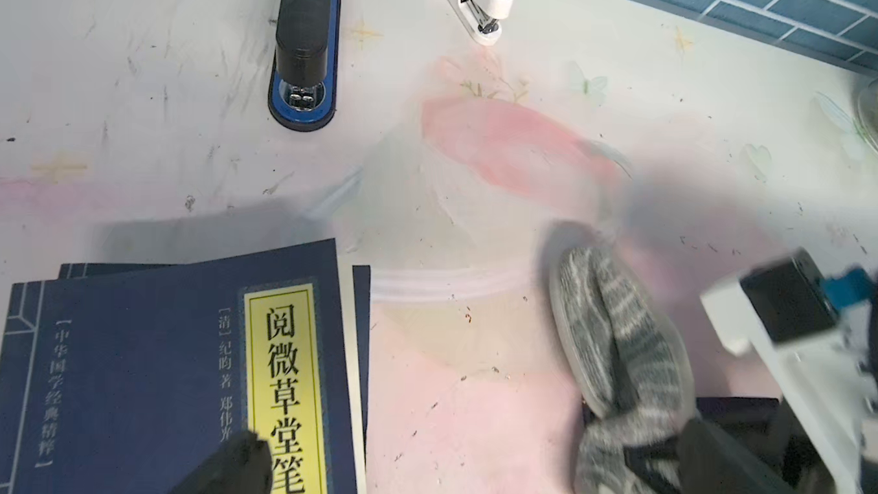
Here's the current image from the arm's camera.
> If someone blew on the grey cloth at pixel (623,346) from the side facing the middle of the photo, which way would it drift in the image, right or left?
Right.
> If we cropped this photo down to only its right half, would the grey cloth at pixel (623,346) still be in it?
Yes.
